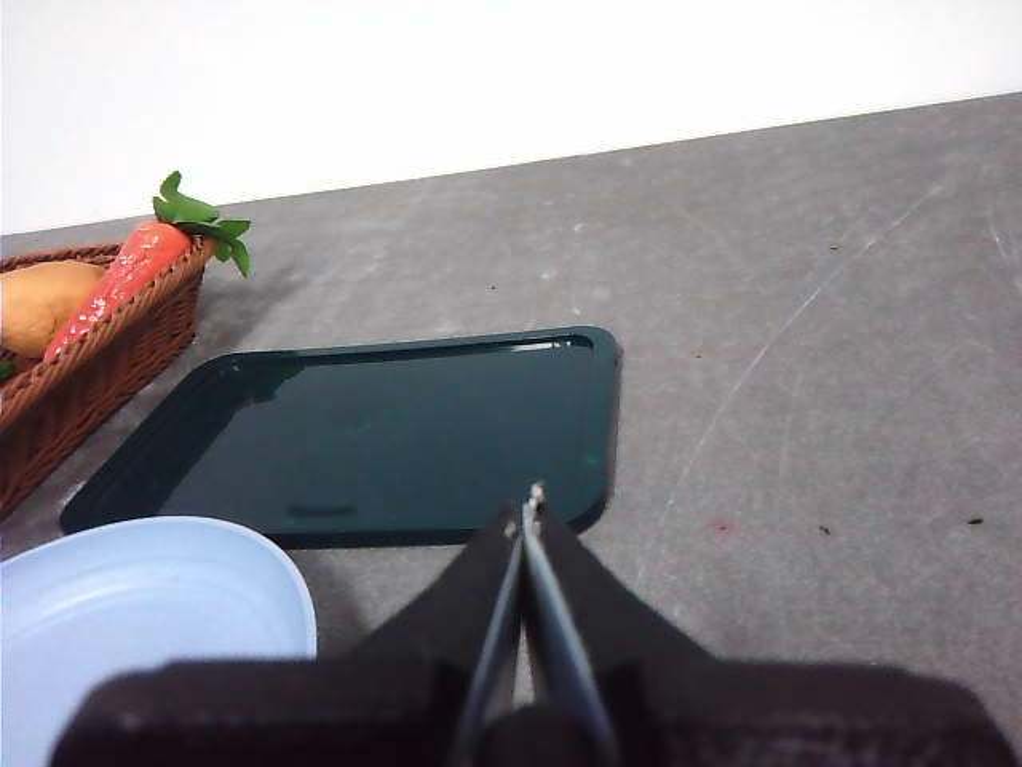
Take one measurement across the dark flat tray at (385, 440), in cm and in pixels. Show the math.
Physical span ≈ 27.2 cm
Edges: (102, 467), (617, 427)
Span in the image = √((617 − 102)² + (467 − 427)²) = 517 px
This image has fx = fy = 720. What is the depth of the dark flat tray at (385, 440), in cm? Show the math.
Distance = focal length × physical span ÷ span in the image = 720 × 27.2 ÷ 517 = 37.9 cm
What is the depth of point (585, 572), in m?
0.10
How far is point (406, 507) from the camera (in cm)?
32.0
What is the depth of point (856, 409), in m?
0.33
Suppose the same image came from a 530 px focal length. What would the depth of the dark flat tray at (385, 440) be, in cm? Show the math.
Distance = focal length × physical span ÷ span in the image = 530 × 27.2 ÷ 517 = 27.9 cm
